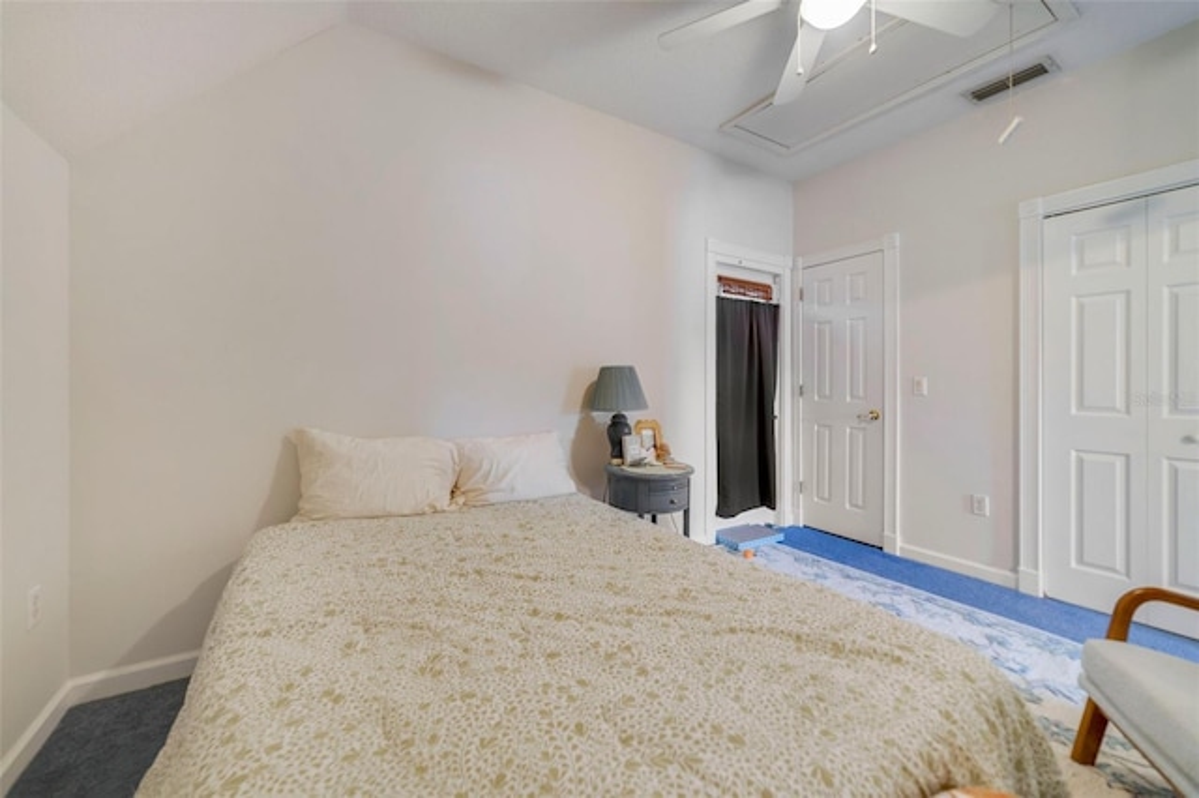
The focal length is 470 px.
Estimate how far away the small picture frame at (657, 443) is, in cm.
279.1
